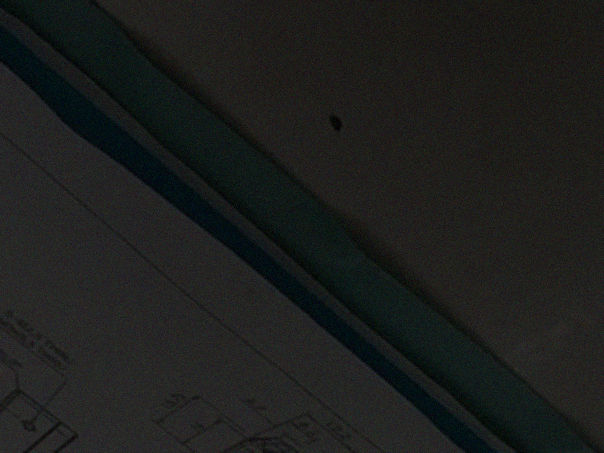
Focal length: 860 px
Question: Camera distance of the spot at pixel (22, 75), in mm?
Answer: In camera coordinates, the spot at pixel (22, 75) has a depth of 122 mm.

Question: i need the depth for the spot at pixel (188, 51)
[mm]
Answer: Relative to the camera, the spot at pixel (188, 51) sits at a depth of 115 mm.

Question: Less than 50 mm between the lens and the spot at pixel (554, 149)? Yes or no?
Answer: No.

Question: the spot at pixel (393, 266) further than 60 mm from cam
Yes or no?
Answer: Yes.

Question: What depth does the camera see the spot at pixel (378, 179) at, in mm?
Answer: Seen from the camera, the spot at pixel (378, 179) lies at a depth of 120 mm.

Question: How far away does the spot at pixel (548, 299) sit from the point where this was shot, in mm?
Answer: In this image, the depth of the spot at pixel (548, 299) is roughly 125 mm.

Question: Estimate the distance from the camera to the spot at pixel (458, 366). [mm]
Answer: Seen from the camera, the spot at pixel (458, 366) lies at a depth of 135 mm.

